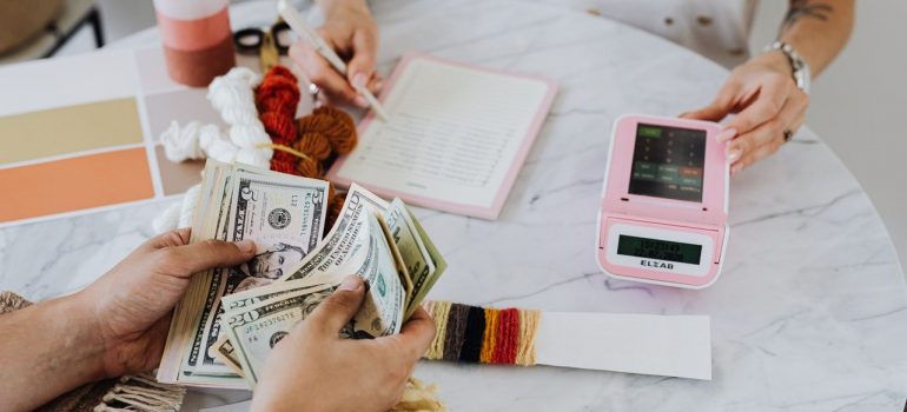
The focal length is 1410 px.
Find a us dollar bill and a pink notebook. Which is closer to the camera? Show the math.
Us dollar bill: pixel (237, 220), depth ≈ 90.6 cm
Pink notebook: pixel (448, 137), depth ≈ 105.9 cm
Depths: 90.6 < 105.9
Closer to the camera: us dollar bill
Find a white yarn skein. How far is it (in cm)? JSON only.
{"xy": [217, 140], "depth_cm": 101.2}
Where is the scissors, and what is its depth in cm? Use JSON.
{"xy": [265, 42], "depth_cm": 113.0}
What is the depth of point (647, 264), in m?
0.941
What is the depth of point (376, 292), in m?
0.850
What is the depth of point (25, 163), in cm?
102.3
